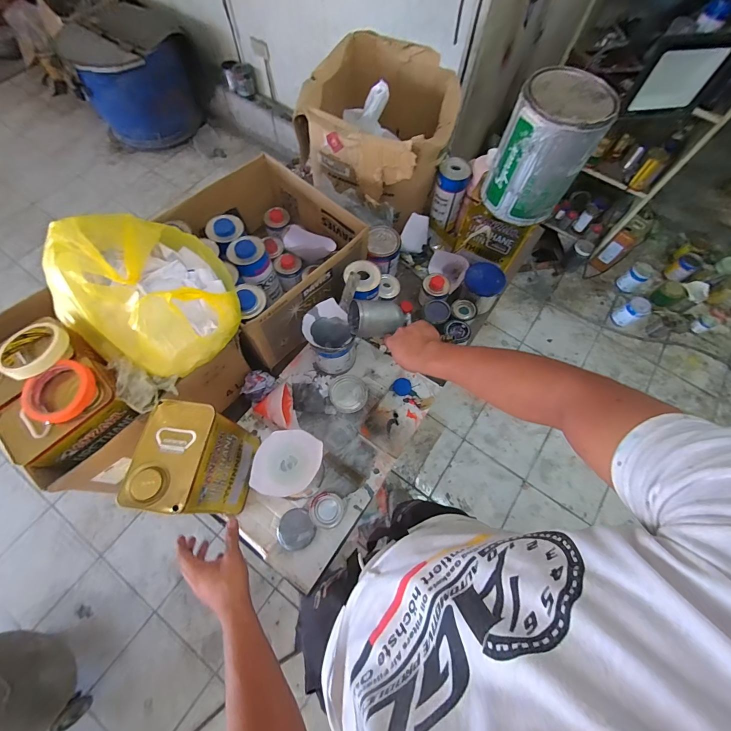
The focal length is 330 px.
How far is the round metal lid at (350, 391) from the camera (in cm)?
82.6
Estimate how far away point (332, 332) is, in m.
0.741
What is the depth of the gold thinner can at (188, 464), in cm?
61.4
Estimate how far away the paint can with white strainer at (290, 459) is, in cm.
66.8
